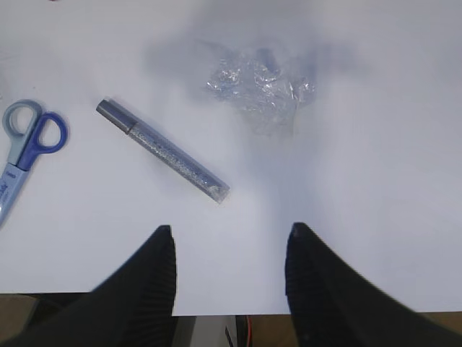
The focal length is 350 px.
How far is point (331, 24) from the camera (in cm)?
29.0
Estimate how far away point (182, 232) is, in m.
0.32
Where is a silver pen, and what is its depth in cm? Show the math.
Pixel: (141, 133)
Edges: (100, 102), (225, 195)
Size in pixels = sqrt((225 - 100)^2 + (195 - 102)^2) = 156 px
True size ≈ 13.0 cm
Distance from the camera = focal length * true size / size in pixels = 350 * 13.0 / 156 = 29.2 cm
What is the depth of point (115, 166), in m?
0.31
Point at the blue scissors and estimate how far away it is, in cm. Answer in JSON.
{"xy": [26, 146], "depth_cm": 30.5}
